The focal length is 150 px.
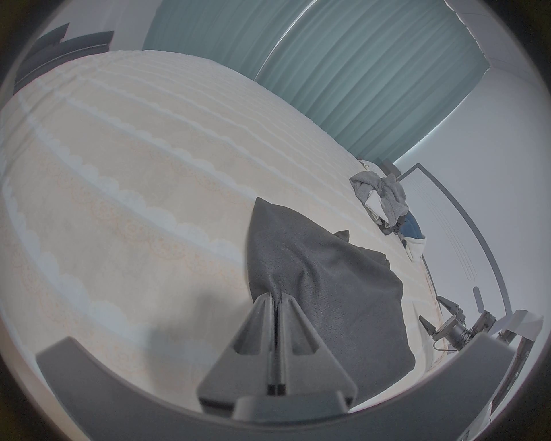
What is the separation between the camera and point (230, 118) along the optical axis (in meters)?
0.245

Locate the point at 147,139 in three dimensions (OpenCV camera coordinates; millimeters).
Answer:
(-141, -90, 120)

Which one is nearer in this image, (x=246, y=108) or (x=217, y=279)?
(x=217, y=279)

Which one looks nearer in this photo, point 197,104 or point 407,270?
point 197,104

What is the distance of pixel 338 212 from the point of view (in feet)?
0.904

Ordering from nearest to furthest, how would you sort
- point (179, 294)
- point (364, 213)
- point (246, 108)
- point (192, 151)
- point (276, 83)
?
point (179, 294) → point (192, 151) → point (246, 108) → point (364, 213) → point (276, 83)

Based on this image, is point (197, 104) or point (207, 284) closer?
point (207, 284)

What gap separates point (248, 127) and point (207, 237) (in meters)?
0.244

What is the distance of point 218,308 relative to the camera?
88 mm

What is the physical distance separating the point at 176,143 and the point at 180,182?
0.064m

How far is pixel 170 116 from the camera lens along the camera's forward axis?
0.519 ft

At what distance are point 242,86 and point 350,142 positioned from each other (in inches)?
51.38

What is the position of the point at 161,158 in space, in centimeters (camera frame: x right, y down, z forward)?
(-11.4, -6.2, 12.1)

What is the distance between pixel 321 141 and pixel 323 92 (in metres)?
0.959

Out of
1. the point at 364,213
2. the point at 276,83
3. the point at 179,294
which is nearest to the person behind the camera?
the point at 179,294

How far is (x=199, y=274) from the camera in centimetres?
9.3

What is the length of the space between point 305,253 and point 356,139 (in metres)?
1.707

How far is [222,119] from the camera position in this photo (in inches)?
8.95

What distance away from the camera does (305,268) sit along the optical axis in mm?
130

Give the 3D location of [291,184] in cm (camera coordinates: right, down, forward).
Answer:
(2.6, -5.7, 22.8)

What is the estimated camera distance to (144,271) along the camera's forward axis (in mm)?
73

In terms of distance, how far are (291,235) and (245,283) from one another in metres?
0.063

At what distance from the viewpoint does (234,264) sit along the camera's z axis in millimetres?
112
